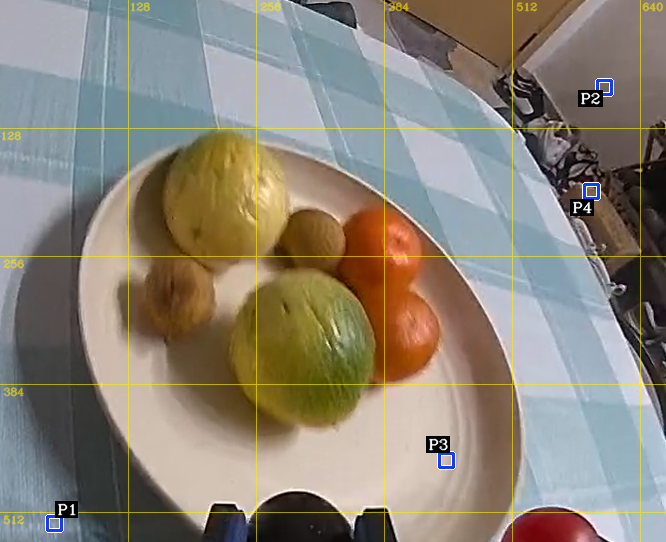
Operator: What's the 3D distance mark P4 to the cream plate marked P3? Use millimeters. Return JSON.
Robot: {"value_mm": 1766}
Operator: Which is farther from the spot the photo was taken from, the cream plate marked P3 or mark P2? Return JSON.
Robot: {"value": "mark P2"}
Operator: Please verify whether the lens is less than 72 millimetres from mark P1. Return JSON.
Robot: {"value": false}
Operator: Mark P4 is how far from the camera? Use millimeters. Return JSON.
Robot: {"value_mm": 1827}
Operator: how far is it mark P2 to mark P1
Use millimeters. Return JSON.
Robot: {"value_mm": 2855}
